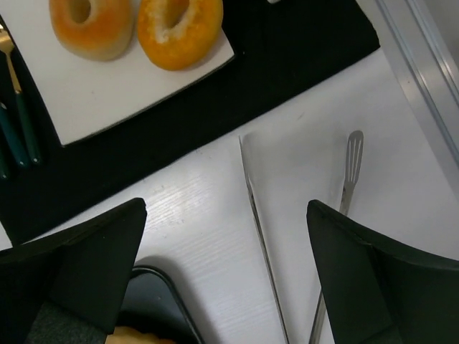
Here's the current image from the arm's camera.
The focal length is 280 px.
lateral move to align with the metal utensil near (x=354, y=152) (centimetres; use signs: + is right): +13.5
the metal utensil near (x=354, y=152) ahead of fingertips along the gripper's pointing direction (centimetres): 13.2
